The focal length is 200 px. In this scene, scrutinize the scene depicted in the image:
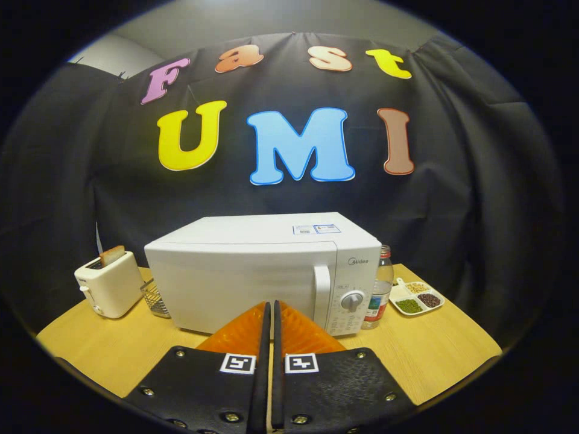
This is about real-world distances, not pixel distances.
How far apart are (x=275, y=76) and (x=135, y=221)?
0.900m

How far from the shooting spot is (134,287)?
0.417 metres

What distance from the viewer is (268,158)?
64.2 centimetres

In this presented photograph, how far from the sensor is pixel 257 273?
271mm

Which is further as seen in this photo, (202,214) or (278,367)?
(202,214)

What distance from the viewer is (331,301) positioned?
29.0cm

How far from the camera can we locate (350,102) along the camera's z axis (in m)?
0.594

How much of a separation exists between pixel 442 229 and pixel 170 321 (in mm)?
958

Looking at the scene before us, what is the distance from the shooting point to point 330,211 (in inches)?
25.98

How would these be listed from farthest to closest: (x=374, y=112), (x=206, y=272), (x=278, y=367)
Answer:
(x=374, y=112), (x=206, y=272), (x=278, y=367)

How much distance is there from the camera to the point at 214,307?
290 mm

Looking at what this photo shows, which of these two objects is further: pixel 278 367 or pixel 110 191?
pixel 110 191

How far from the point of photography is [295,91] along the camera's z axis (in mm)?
598

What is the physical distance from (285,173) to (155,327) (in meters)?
0.650

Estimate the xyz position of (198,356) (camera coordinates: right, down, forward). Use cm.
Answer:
(-3.9, 7.0, 5.8)

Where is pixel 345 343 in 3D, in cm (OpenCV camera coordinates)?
(11.8, 28.8, 30.5)

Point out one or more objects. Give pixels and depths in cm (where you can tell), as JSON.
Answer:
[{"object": "plastic bottle", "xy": [381, 288], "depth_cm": 31.4}, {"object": "white microwave", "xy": [260, 271], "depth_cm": 27.1}, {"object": "white toaster", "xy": [108, 291]}, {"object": "small wire basket", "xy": [155, 299]}, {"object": "wooden table", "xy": [429, 355]}]

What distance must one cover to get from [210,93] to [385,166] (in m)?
0.768
